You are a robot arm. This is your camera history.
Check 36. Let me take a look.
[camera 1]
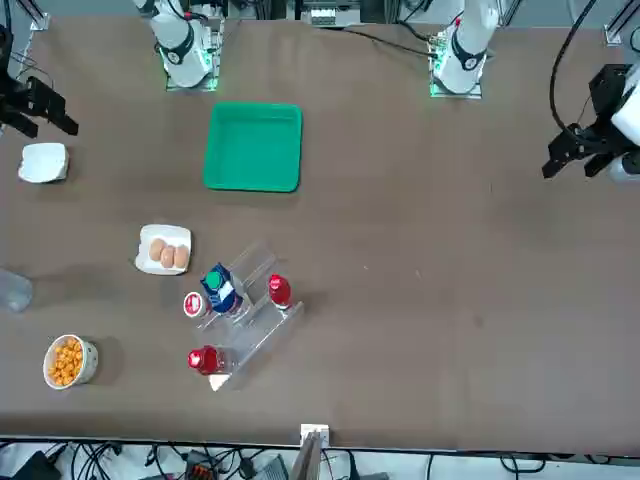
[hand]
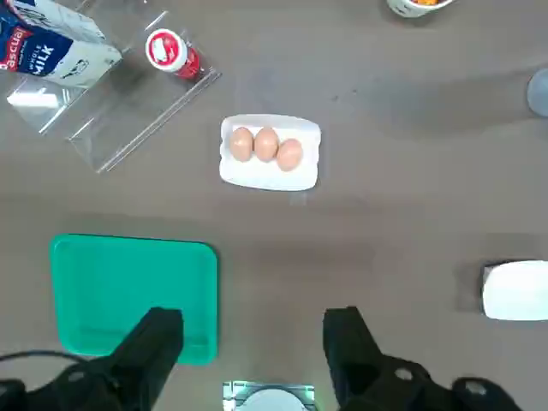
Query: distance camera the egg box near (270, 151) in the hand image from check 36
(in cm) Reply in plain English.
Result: Estimated at 57.1 centimetres.
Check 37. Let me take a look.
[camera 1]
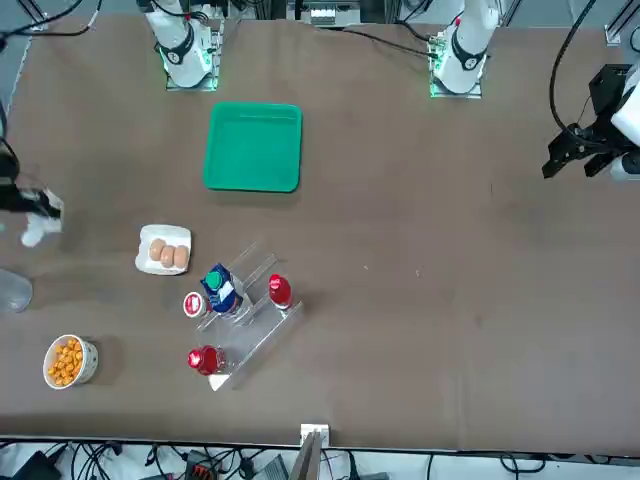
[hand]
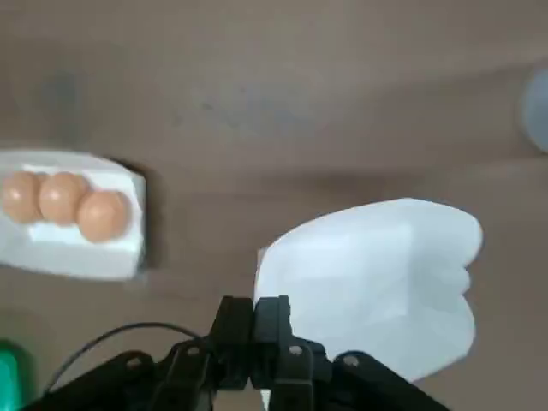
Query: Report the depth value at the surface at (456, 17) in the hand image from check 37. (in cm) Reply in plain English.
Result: Depth: 28.5 centimetres.
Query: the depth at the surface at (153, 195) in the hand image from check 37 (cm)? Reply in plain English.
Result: Estimated at 35.1 centimetres.
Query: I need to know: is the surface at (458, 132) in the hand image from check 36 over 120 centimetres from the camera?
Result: no
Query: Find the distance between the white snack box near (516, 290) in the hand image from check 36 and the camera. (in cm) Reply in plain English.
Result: Looks like 59.7 centimetres.
